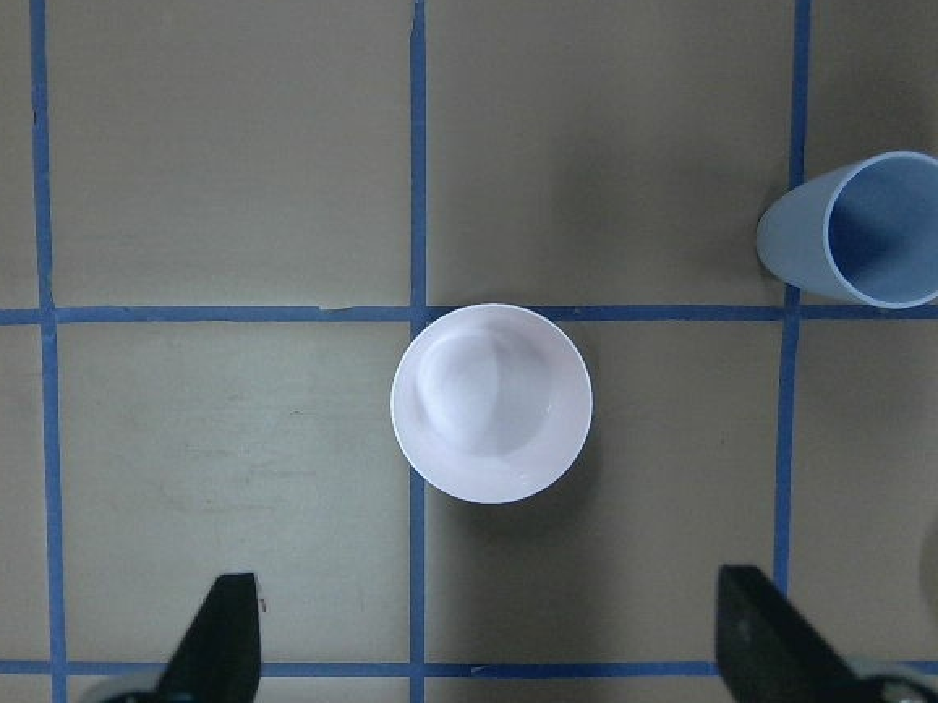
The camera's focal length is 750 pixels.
Straight-line range from the fingertips to the cup @ (849, 237): 16.1 in.
